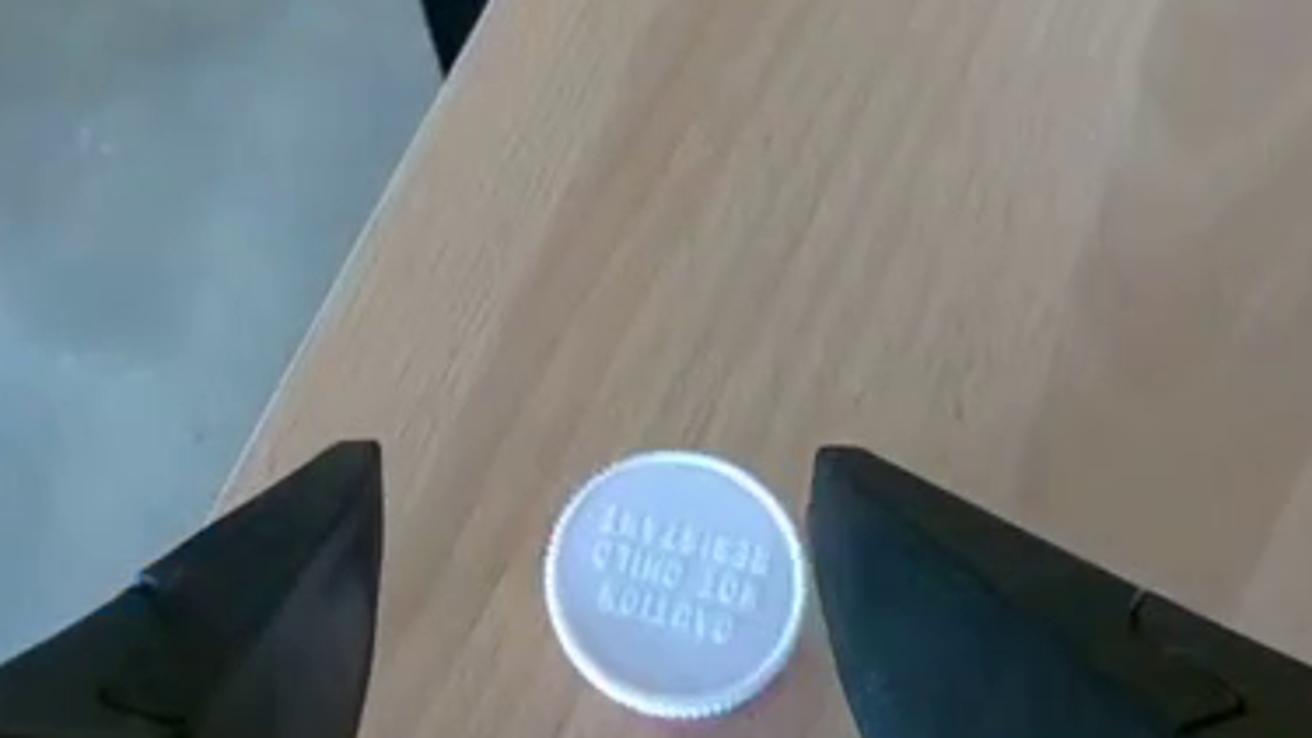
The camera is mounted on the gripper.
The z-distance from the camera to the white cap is one hundred fourteen millimetres.
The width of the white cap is twenty-six millimetres.
